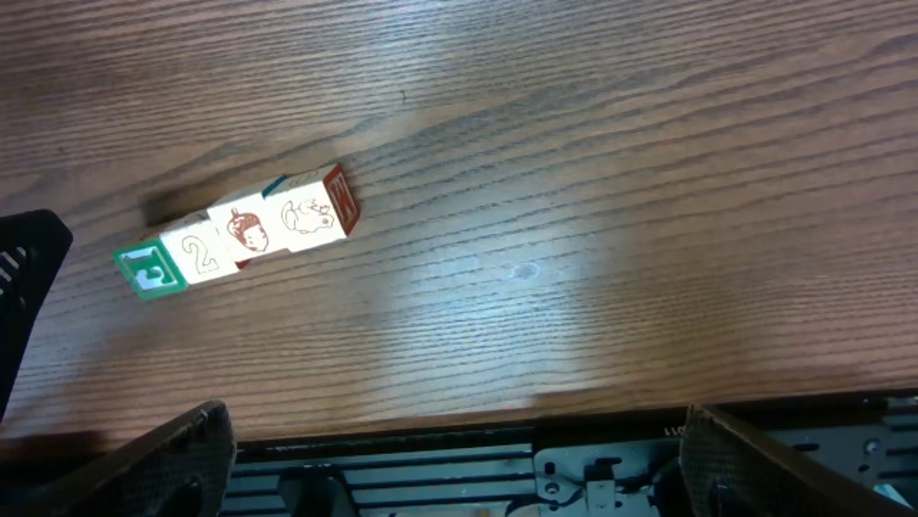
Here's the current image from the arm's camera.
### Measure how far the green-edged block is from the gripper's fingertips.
0.21 m

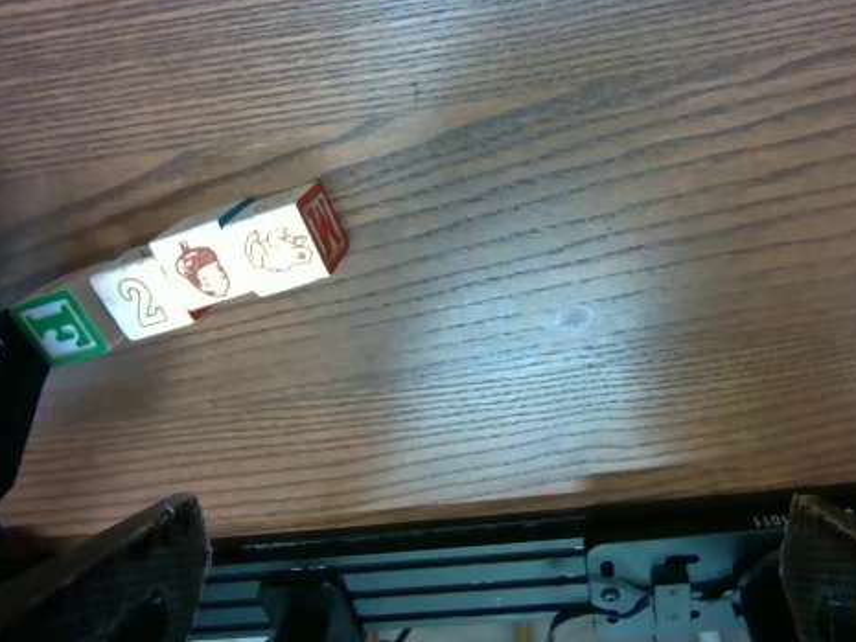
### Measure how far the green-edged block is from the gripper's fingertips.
0.22 m

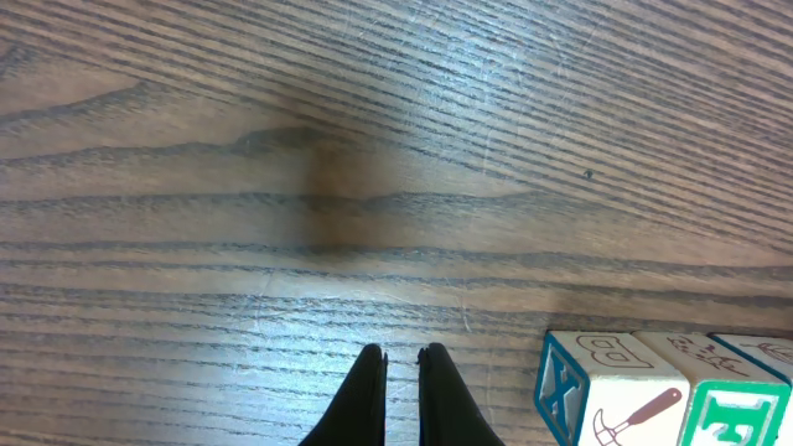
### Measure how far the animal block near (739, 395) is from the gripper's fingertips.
0.10 m

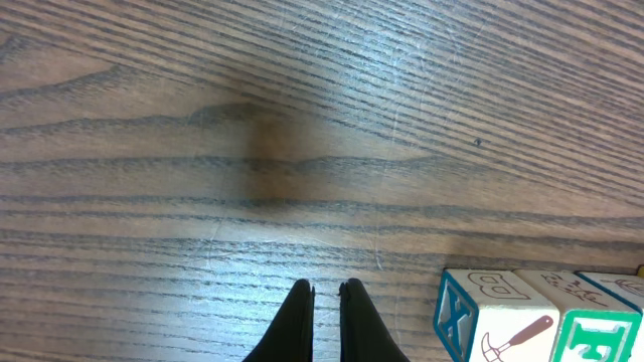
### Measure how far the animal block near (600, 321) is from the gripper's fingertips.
0.10 m

